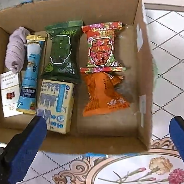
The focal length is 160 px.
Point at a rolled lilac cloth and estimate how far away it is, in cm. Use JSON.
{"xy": [16, 50], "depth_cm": 31.0}
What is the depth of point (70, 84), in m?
0.29
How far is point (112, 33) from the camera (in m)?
0.31
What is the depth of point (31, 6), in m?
0.27
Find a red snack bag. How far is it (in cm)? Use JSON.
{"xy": [102, 49], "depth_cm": 30.9}
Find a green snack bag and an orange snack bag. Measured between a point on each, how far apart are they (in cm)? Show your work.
Green snack bag: at (62, 52), depth ≈ 30.2 cm
Orange snack bag: at (103, 94), depth ≈ 26.3 cm
Difference in the image plane ≈ 11.1 cm
Depth difference = 30.2 − 26.3 = 3.9 cm
Total distance = √(difference in the image plane² + depth difference²) = √(11.1² + 3.9²) = 11.8 cm
